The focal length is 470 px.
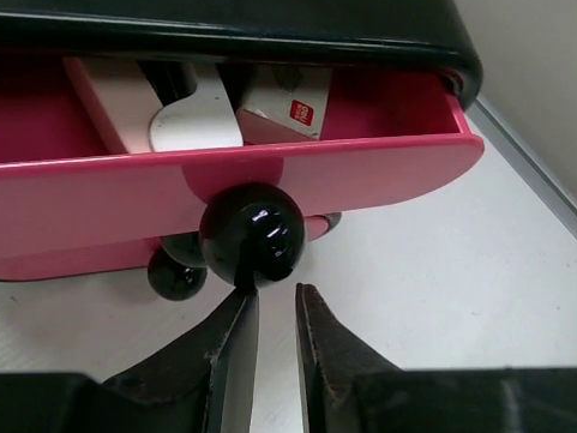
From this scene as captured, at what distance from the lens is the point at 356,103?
18.1cm

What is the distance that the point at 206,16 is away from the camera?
0.118 m

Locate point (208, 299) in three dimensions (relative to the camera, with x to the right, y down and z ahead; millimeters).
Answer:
(-47, 49, 274)

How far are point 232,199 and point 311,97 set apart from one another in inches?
2.12

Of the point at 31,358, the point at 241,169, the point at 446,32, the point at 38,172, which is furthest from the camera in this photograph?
the point at 31,358

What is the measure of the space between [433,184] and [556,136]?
1.149 feet

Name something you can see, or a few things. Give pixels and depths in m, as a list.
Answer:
- small white packet (294, 104): 0.154 m
- pink drawer (184, 192): 0.123 m

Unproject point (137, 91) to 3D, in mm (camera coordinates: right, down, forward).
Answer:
(-39, -32, 125)

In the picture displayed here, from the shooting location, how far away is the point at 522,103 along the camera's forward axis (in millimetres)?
449

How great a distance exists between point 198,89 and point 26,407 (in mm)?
110

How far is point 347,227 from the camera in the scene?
0.328 m

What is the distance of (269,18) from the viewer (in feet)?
0.410

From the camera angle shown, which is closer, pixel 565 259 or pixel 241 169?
pixel 241 169

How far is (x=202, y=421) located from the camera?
0.065m

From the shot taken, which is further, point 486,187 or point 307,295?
point 486,187

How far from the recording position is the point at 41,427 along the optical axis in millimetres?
32

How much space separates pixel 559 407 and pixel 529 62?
468 millimetres

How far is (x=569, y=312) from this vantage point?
1.218 ft
